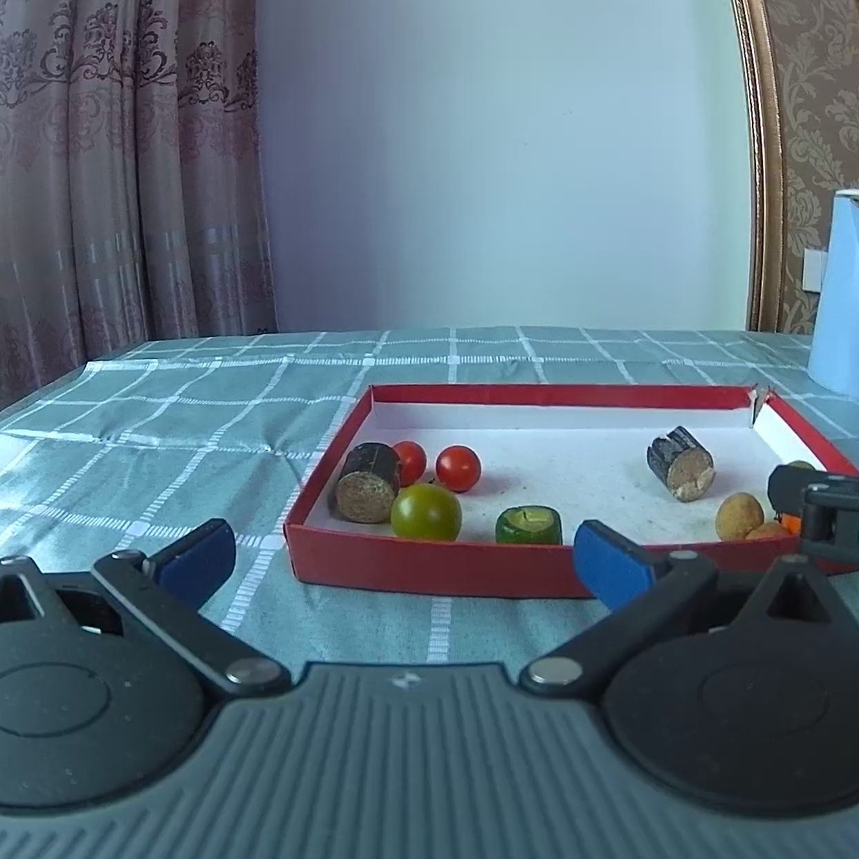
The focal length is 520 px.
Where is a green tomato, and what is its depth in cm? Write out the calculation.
Location: (425, 511)
Opposite edges: (392, 509), (461, 513)
Apparent size = √((461 - 392)² + (513 - 509)²) = 69 px
Physical size ≈ 3.3 cm
Depth = focal length · physical size / apparent size = 520 · 3.3 / 69 = 24.9 cm
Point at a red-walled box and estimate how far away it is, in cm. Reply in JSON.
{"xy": [567, 449], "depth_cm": 34.2}
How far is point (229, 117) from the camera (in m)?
1.169
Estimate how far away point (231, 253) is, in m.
1.256
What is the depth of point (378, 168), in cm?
118.1
